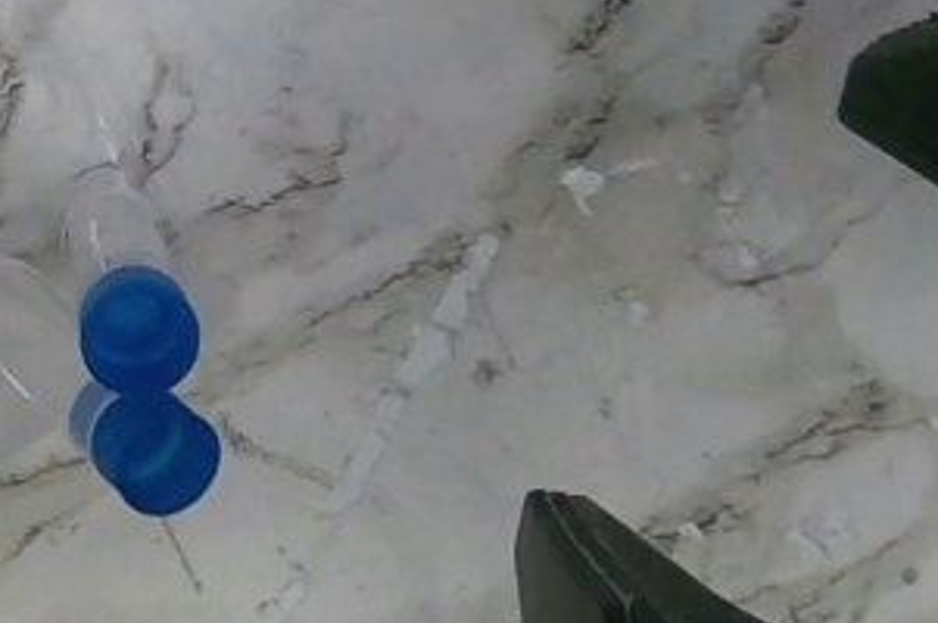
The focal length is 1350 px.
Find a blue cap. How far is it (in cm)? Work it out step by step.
Position in the image: (138, 319)
Endpoints: (138, 266), (138, 390)
Size in the image = 390 - 266 = 124 px
Physical size: about 1.4 cm
Distance from the camera = focal length * physical size / size in the image = 1350 * 1.4 / 124 = 15.2 cm
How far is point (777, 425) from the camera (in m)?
0.266
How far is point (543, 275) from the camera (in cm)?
24.5
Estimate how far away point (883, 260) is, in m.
0.258
